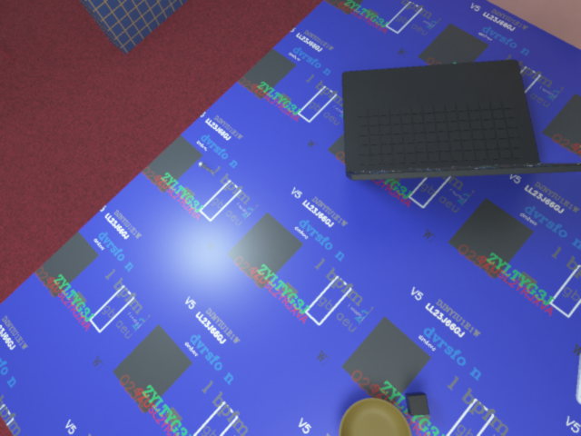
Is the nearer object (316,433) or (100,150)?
(316,433)

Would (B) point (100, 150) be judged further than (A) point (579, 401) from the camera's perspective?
Yes

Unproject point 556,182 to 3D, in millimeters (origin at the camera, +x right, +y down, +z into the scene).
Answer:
(432, -58, 605)

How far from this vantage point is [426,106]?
0.660 metres

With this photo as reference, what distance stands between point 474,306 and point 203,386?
1.407ft

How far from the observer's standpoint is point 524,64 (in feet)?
2.223

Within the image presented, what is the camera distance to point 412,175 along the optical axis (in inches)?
17.48

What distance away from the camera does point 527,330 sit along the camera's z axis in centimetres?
54.4

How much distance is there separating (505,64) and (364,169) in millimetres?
324

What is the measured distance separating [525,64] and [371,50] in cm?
27.6

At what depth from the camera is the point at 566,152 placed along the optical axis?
24.34 inches

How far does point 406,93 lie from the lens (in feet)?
2.211

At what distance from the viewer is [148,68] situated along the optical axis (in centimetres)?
158.3

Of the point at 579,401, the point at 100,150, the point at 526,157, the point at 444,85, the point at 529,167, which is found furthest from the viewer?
the point at 100,150

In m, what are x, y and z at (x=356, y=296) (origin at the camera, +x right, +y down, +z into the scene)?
(0.104, 0.124, 0.587)

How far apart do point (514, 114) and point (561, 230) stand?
206mm

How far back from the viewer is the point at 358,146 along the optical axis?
0.652m

